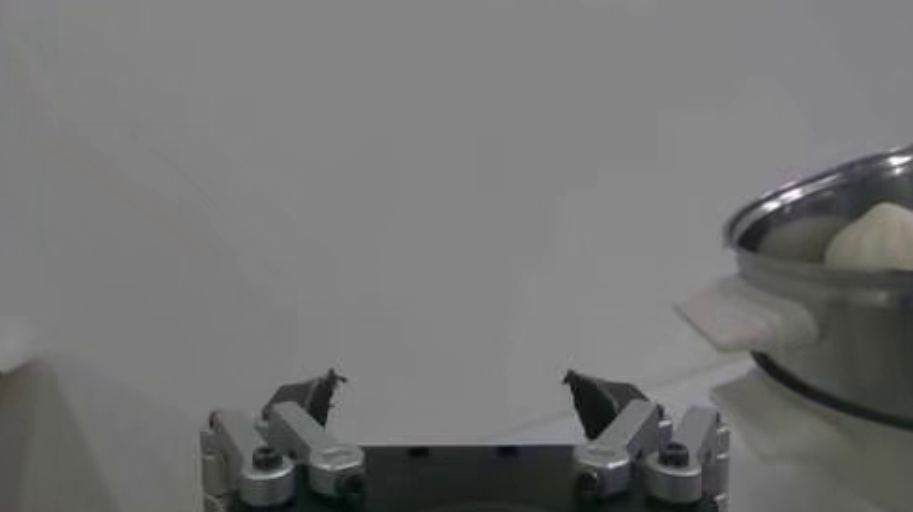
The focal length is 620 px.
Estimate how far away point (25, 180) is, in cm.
66.0
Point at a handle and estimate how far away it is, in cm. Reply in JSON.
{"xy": [747, 320], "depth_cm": 32.2}
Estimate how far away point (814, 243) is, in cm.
42.5
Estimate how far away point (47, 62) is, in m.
0.64
